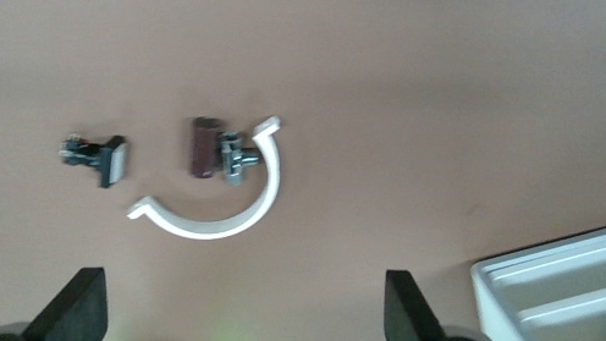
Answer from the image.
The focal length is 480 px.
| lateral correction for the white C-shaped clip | Left 102 millimeters |
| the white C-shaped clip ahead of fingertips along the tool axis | 373 millimeters |
